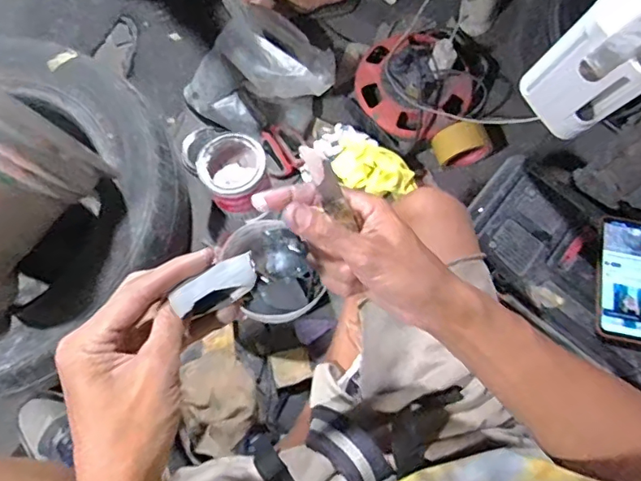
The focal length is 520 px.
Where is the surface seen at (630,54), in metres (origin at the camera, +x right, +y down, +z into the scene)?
(0.290, -0.174, 0.464)

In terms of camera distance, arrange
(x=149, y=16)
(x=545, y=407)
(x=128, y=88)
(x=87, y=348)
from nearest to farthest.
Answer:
1. (x=87, y=348)
2. (x=545, y=407)
3. (x=128, y=88)
4. (x=149, y=16)

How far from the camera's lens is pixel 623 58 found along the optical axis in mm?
470

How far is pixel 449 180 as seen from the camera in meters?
0.907

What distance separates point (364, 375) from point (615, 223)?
399 millimetres

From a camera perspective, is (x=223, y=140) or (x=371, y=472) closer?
(x=371, y=472)

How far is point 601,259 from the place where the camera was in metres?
0.673

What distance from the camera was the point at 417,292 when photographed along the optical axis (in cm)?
36.5

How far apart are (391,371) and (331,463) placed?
124mm

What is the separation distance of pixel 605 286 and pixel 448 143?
0.332 m

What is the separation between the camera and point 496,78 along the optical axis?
948 mm

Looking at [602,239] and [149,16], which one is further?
[149,16]

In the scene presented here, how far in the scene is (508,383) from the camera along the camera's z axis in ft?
1.299

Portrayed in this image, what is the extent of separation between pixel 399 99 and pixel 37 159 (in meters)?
0.549

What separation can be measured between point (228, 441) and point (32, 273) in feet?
1.446

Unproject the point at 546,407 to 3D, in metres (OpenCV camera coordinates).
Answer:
(0.167, 0.122, 0.388)

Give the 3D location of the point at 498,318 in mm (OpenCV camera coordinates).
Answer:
(132, 56, 384)

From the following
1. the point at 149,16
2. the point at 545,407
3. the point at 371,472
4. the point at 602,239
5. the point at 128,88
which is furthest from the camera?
the point at 149,16

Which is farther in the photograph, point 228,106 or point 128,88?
point 228,106

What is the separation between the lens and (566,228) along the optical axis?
69.0 cm

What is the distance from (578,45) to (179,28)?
0.784m

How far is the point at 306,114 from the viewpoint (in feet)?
2.984

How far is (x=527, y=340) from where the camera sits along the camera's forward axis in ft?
1.263
